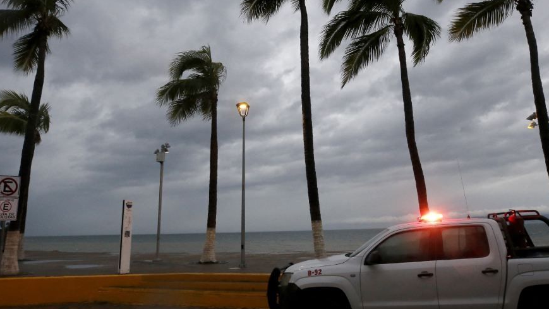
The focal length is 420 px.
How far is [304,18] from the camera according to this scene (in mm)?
15284

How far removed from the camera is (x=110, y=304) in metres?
10.1

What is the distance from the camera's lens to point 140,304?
10.0 m

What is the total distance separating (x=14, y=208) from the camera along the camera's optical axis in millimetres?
12025

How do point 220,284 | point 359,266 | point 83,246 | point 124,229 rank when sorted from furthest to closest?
point 83,246, point 124,229, point 220,284, point 359,266

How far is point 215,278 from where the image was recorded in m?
10.7

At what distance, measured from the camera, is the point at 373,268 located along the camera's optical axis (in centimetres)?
580

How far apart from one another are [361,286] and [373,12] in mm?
11699

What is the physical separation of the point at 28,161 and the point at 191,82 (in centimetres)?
761

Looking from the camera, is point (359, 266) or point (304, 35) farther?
point (304, 35)

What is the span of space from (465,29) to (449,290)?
11.3 m

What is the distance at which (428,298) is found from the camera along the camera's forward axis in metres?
5.47

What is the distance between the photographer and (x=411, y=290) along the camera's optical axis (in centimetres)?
555

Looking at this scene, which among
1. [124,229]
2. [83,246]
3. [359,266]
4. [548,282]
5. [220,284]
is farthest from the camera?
[83,246]

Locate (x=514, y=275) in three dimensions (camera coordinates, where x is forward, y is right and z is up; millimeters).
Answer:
(5149, 3000, -1508)

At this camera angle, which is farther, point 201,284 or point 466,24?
point 466,24

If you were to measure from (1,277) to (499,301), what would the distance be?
44.4 feet

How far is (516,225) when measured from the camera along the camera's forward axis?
623 centimetres

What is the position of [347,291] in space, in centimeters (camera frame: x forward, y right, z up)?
(588, 103, -191)

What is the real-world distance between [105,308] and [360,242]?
2849 inches

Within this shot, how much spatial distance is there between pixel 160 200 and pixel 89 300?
37.4ft

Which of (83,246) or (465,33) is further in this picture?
(83,246)

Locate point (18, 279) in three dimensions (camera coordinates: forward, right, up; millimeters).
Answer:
(10297, -6056, -2953)
